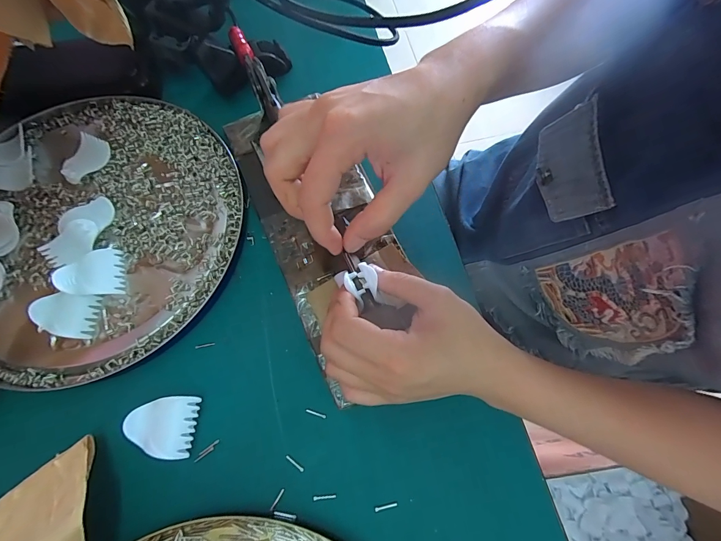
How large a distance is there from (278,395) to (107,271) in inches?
6.81

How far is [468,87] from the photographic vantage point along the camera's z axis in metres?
0.188

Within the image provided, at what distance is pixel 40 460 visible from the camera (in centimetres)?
24.7

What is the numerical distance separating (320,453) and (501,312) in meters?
0.238

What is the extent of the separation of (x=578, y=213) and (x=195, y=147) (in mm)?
339

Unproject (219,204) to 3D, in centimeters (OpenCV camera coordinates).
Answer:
(-12.6, -5.9, 30.8)

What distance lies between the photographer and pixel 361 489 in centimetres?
24.3

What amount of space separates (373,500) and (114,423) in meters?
0.196

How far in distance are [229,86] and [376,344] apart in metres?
0.304

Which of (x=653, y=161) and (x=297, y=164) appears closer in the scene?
(x=297, y=164)

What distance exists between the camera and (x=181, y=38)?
33.6 centimetres

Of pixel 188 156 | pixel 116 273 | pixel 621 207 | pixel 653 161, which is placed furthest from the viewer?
pixel 188 156

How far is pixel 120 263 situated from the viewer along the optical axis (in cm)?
28.8

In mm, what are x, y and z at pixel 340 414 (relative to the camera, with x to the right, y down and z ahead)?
(-15, 108, 260)

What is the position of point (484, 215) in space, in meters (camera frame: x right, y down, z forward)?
(0.152, -0.068, 0.424)

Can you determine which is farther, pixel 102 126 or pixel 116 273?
pixel 102 126

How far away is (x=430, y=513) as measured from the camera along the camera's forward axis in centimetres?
23.5

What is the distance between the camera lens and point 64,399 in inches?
10.05

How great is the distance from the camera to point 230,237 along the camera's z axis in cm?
30.0

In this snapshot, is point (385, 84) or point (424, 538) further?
point (424, 538)

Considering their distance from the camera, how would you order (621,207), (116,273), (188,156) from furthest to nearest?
(188,156)
(116,273)
(621,207)

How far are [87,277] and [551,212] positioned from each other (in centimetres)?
38.8

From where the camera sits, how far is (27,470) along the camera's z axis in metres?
0.245
